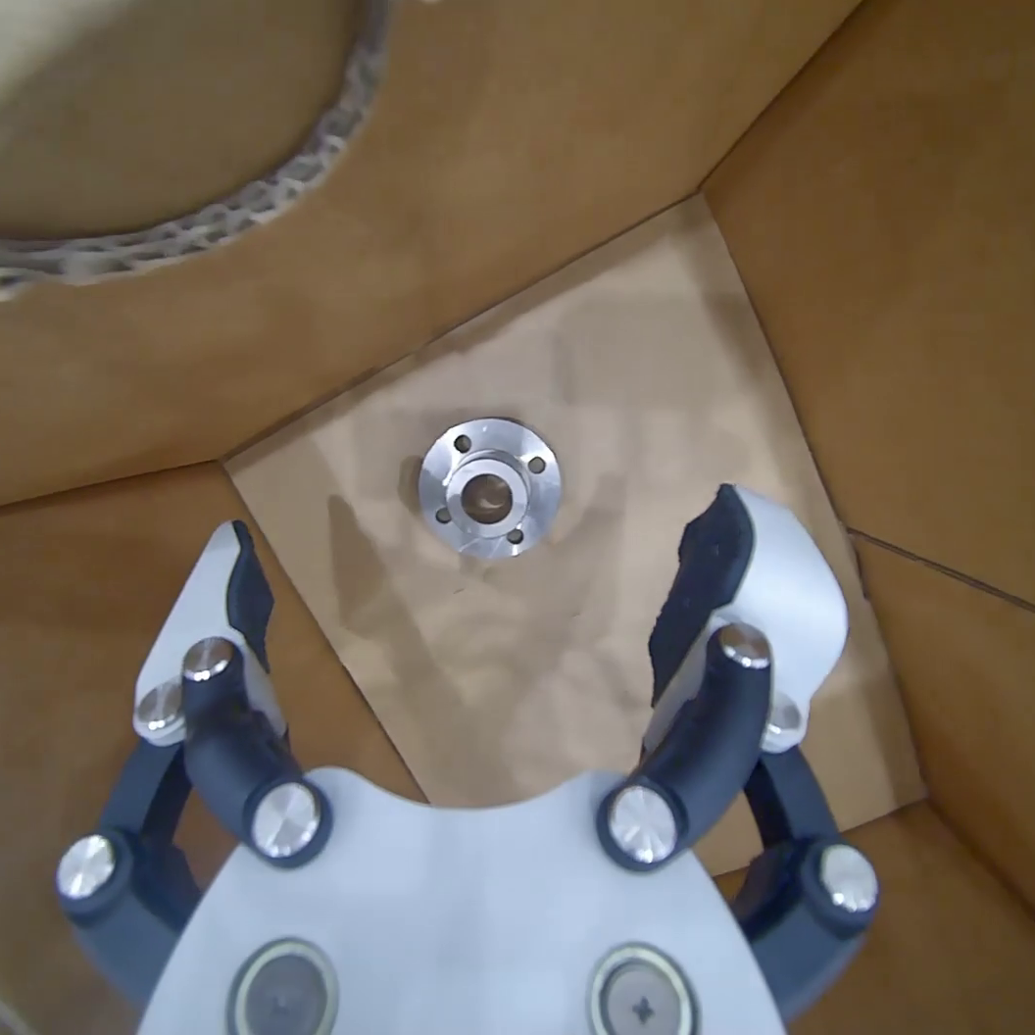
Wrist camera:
[INFO] the metal flange real width (centimeters): 5.5
[INFO] the box z-depth (centimeters): 9.9
[INFO] lens-to-metal flange distance (centimeters): 18.4
[INFO] Euclidean the metal flange at (489, 500)–the box at (950, 294) (centimeters): 14.6
